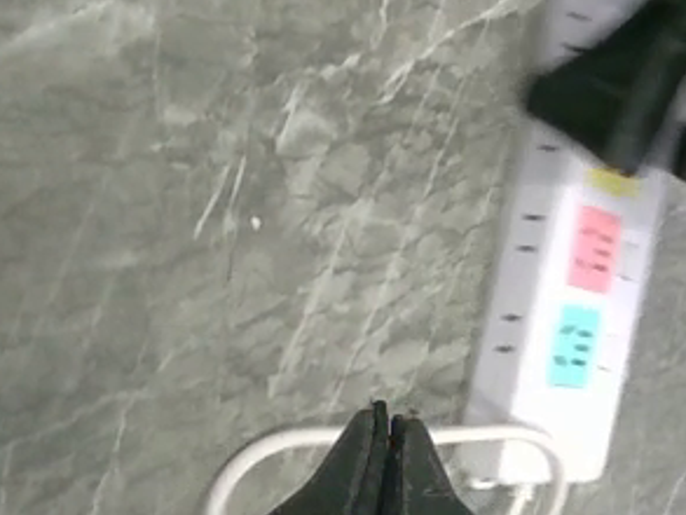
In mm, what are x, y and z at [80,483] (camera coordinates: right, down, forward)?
(-77, 67, 273)

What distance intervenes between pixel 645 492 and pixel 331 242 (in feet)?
0.956

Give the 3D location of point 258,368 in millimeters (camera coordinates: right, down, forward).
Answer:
(-28, 38, 311)

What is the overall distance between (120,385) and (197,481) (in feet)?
0.150

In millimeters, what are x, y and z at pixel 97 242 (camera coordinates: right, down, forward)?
(-69, -4, 267)

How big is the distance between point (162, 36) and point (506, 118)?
0.522 feet

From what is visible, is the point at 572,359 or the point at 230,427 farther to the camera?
the point at 572,359

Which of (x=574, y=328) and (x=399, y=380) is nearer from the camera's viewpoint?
(x=399, y=380)

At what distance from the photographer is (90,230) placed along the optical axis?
0.265 m

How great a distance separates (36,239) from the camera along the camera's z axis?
25.5 centimetres

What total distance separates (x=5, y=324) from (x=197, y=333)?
0.060 meters

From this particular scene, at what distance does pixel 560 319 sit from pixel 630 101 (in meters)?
0.111

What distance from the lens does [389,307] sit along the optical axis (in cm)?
34.8

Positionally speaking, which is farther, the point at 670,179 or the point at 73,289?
the point at 670,179

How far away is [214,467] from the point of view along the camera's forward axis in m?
0.303

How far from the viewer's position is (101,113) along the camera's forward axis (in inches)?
10.34

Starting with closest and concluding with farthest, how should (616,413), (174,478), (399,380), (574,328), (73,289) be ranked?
(73,289), (174,478), (399,380), (574,328), (616,413)

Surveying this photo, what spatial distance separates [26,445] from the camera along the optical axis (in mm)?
260

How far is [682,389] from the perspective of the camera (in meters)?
0.517

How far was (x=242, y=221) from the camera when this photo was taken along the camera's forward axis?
29.8 cm

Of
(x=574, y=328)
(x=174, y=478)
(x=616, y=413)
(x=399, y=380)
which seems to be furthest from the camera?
(x=616, y=413)

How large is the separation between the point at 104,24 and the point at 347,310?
12.8 centimetres

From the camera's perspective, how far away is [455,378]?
379mm
